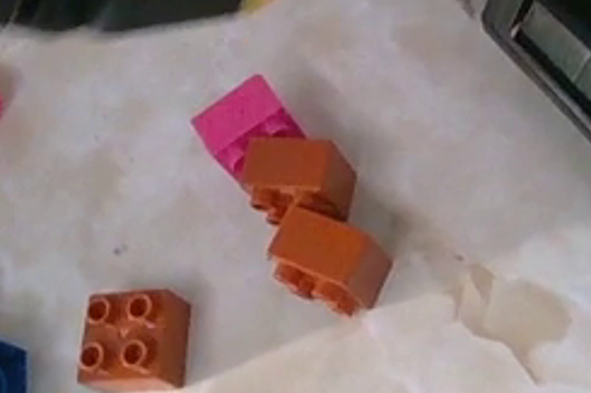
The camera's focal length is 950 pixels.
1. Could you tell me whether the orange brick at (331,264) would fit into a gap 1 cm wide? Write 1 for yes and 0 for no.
0
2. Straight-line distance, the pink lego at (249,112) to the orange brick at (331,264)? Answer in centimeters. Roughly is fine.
The distance is about 7 cm.
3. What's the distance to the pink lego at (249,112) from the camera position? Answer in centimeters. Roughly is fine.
Close to 35 cm.
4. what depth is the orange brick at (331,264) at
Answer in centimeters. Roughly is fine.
31 cm from the camera.
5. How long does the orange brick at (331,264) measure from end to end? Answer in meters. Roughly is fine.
My estimate is 0.04 m.
